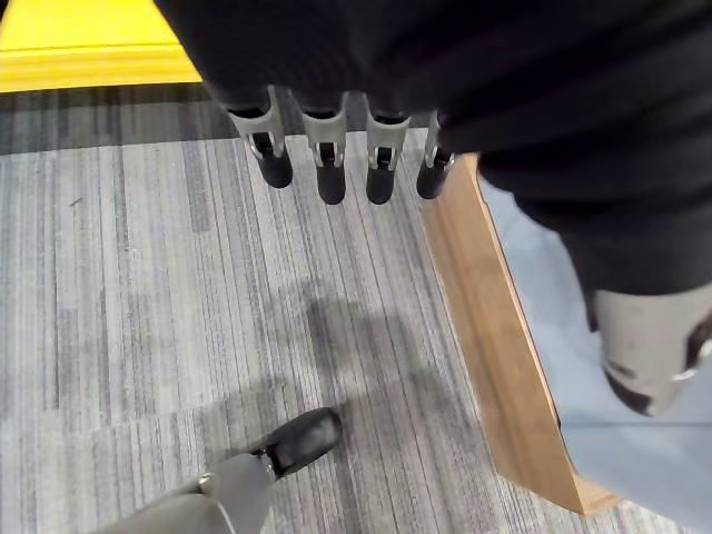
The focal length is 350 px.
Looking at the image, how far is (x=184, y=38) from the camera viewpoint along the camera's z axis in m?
0.061

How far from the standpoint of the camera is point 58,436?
487mm

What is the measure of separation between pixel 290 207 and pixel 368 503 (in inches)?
19.67

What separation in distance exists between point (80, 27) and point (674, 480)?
0.784m

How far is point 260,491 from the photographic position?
366 mm

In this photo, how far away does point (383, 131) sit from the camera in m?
0.128

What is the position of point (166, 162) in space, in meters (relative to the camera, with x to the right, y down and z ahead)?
(-0.351, -0.221, 0.617)

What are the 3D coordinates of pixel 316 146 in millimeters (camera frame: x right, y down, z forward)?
(-21, -60, 148)

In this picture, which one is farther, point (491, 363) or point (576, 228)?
point (491, 363)

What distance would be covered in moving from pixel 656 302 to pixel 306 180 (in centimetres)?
64.1

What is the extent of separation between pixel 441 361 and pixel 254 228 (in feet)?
1.302

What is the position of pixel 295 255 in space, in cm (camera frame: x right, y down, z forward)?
(-12.1, -5.6, 60.7)

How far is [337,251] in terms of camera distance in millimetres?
620

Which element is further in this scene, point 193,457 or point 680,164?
point 193,457

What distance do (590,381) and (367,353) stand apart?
1.033 ft

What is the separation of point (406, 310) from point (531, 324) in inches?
8.69

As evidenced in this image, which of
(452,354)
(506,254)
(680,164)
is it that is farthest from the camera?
(452,354)

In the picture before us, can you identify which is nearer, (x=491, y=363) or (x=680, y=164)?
(x=680, y=164)

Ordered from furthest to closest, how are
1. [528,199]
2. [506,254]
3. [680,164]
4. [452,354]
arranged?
[452,354] → [506,254] → [528,199] → [680,164]

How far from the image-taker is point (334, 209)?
0.641 meters

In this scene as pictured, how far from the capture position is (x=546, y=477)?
0.454m

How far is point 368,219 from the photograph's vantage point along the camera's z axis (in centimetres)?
64.6

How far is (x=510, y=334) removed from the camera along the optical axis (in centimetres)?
47.0
